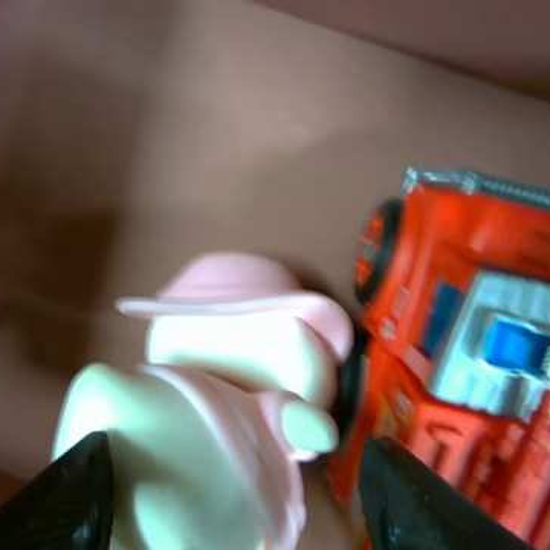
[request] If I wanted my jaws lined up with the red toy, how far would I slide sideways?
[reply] right: 5.1 cm
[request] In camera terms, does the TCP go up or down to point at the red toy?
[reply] up
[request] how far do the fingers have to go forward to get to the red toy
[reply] 1.1 cm
